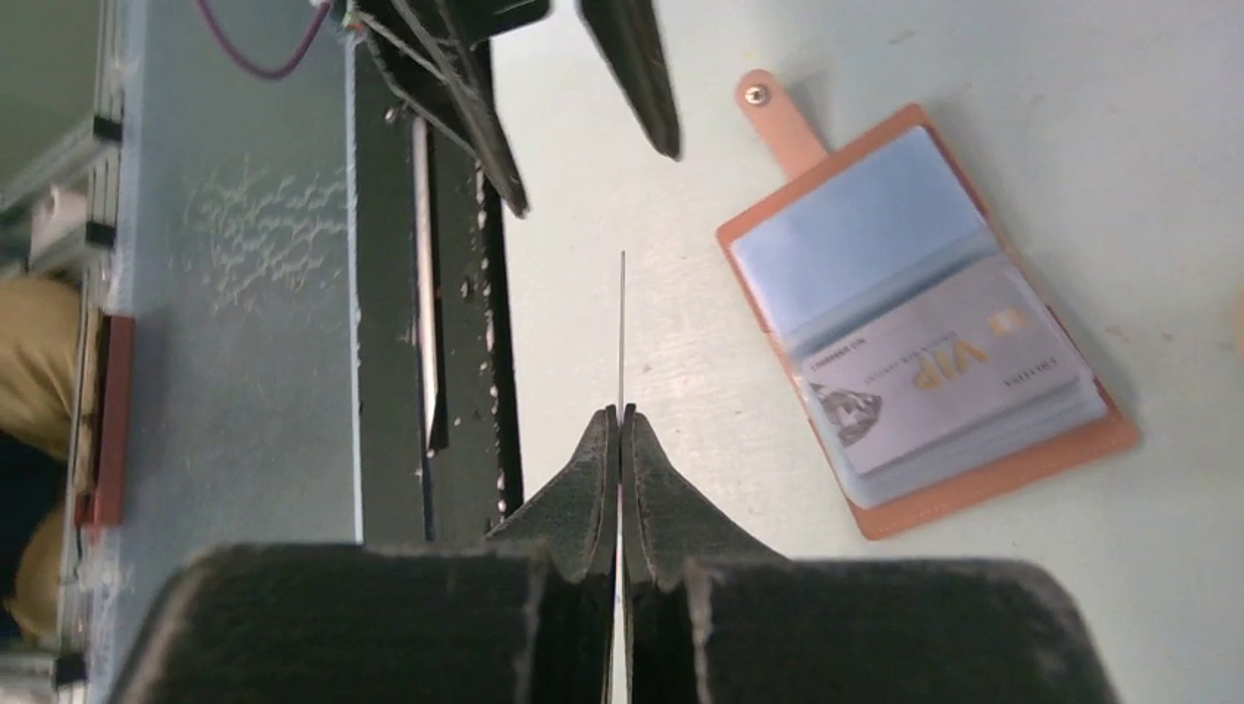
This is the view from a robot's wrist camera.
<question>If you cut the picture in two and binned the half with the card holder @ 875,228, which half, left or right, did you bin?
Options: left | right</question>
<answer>right</answer>
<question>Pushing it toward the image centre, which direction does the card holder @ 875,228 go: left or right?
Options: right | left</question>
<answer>left</answer>
